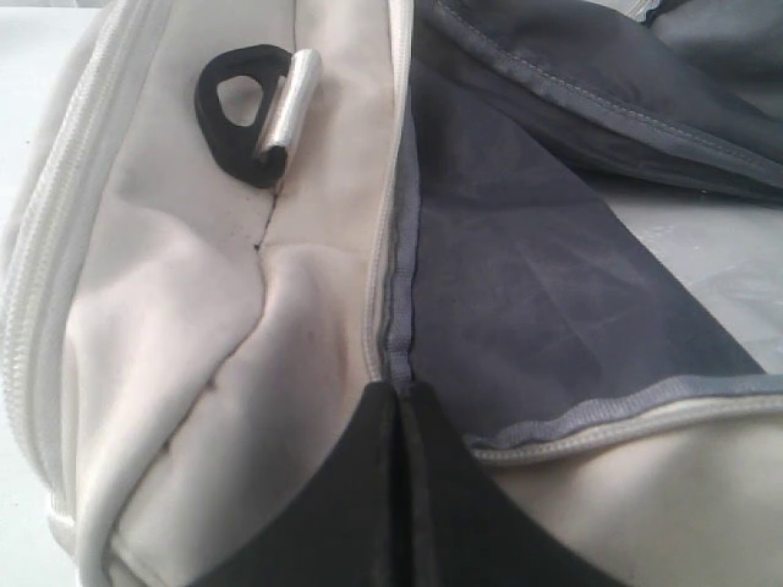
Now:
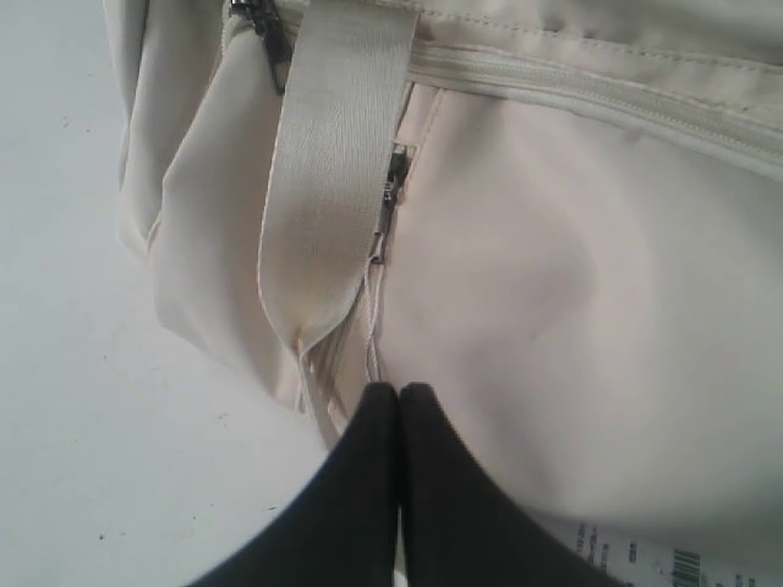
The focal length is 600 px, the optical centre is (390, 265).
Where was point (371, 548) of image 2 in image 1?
on the gripper
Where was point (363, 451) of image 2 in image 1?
on the gripper
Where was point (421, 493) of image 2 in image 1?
on the gripper
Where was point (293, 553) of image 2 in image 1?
on the gripper
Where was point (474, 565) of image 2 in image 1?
on the gripper
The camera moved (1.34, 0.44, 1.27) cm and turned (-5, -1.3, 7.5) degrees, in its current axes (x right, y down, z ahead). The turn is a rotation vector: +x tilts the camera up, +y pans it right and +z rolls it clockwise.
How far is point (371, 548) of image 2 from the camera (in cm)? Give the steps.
Same point in image 1: it moves with the camera, so can't triangulate
Depth ≈ 6.5 cm
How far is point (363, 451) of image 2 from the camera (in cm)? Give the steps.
Same point in image 1: it moves with the camera, so can't triangulate
Depth ≈ 8.9 cm
